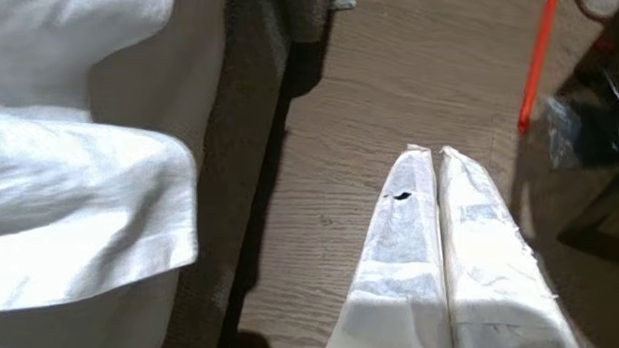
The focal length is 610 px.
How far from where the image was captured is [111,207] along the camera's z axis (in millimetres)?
227

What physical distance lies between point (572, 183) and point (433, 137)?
0.190 meters

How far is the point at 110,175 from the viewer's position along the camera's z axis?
22.3 cm

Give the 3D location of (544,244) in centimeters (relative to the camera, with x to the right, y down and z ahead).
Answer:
(29.5, 8.8, 72.7)

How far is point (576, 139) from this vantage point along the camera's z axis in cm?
75.5

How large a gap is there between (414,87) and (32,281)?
2.128 ft

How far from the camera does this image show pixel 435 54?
818 mm

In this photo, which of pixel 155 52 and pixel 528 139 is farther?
pixel 528 139

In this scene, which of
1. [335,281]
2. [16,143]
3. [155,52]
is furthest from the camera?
[335,281]

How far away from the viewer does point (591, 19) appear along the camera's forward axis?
818mm

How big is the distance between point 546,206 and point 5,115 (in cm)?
66.8

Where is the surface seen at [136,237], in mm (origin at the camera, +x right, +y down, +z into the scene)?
(-66, 25, 241)

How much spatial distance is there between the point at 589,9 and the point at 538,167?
246 millimetres

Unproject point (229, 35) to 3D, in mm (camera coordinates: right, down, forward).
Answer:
(-68, -119, 539)

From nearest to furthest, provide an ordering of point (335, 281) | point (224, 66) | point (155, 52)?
point (155, 52) → point (224, 66) → point (335, 281)

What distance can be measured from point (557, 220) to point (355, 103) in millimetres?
303

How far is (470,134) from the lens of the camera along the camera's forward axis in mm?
781

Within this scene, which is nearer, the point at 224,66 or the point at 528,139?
the point at 224,66

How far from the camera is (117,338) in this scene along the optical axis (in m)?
0.358

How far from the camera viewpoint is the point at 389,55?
822 mm

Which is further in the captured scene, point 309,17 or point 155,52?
point 309,17

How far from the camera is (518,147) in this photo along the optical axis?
771mm

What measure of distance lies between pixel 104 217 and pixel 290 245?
53.9 cm
